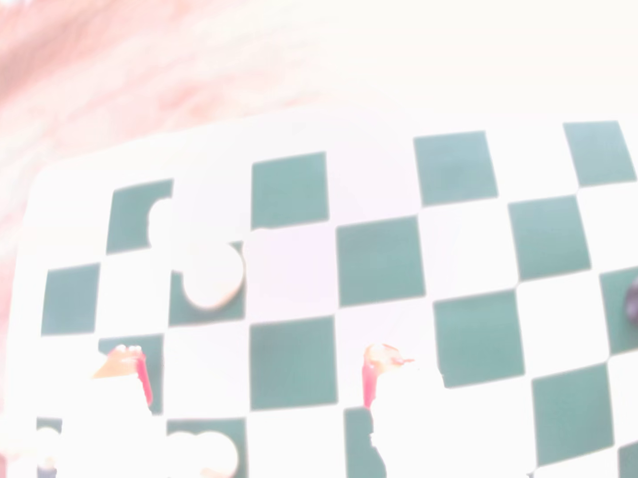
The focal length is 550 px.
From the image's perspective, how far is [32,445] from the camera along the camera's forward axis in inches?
8.00

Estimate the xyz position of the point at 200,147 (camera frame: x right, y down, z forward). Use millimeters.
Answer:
(-60, -47, 271)

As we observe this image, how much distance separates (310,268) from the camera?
0.234 meters

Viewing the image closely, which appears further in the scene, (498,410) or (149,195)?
(149,195)

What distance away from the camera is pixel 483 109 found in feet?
0.829

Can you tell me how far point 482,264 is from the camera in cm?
22.1

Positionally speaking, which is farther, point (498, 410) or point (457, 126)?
point (457, 126)

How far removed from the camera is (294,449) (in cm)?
20.2

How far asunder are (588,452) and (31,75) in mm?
409

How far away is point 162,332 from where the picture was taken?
9.14 inches

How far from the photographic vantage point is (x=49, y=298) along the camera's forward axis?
0.819 feet

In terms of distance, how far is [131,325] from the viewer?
0.774 ft

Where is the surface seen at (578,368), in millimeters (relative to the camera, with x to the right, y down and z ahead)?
(106, 52, 195)

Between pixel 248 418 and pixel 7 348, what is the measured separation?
14.2cm

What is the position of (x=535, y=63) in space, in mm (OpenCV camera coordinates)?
(117, -96, 260)

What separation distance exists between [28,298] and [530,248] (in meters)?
0.248

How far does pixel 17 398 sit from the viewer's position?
228 mm

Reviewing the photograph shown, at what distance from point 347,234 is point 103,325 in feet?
0.397

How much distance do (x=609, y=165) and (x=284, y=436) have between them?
7.67 inches

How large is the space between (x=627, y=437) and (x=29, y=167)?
0.350 m
